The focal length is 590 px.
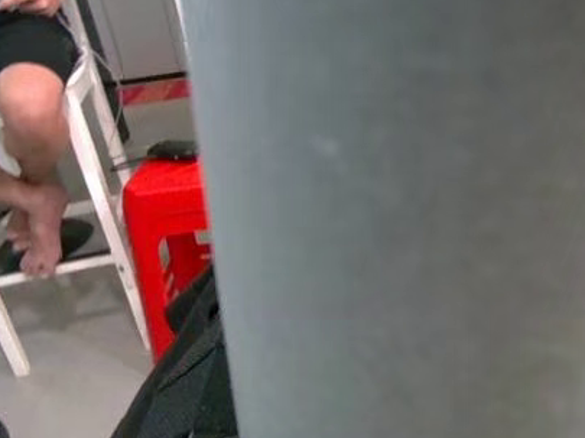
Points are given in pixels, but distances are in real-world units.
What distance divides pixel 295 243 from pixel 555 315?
2.3 cm

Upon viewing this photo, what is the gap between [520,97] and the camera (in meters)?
0.040

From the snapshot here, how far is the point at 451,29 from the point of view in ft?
0.130

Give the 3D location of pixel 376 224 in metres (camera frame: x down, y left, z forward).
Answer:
(0.000, -0.007, 0.047)

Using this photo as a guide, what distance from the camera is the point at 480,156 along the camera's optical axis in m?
0.043

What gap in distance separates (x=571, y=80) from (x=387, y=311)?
0.078ft

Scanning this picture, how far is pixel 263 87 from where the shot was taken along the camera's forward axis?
1.84 inches

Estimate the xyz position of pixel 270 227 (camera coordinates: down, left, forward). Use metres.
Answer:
(0.001, 0.002, 0.052)

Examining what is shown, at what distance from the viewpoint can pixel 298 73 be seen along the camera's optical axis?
45mm

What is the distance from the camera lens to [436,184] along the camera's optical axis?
0.146ft

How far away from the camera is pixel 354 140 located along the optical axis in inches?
1.78

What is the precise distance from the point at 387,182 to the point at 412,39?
11mm

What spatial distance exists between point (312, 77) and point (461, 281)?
0.067 feet

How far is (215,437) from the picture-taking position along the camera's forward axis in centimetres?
6.6

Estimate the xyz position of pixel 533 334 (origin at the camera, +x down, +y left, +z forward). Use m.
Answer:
(0.010, -0.020, 0.048)

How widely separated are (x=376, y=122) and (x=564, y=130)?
0.046ft

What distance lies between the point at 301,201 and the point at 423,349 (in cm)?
1.7

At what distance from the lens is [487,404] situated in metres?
0.051
